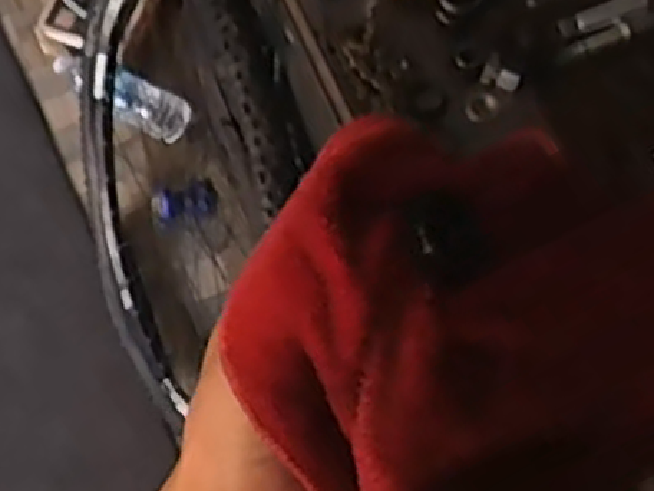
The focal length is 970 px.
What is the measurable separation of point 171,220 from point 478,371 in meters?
1.111

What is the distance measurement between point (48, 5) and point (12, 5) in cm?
10.6

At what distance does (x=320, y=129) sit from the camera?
3.320 ft

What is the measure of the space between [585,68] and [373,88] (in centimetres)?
17.2

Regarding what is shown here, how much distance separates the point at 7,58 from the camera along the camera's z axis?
1808 millimetres

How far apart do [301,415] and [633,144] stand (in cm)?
58.5

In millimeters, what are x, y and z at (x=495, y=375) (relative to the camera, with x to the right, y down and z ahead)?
(46, 37, 276)

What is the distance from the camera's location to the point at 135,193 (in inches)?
65.81

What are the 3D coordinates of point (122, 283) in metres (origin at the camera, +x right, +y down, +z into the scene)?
(-0.352, 0.066, 1.649)

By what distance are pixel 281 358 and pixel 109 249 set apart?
4.676 feet

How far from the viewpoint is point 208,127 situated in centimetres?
174.3

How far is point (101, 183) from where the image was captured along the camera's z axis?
5.412ft

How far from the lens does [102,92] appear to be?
1585mm

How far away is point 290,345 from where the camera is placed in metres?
0.277

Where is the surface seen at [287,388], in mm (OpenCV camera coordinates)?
(-12, 42, 284)

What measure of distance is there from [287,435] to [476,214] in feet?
0.282

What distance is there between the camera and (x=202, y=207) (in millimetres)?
1358

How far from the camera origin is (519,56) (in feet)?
2.677
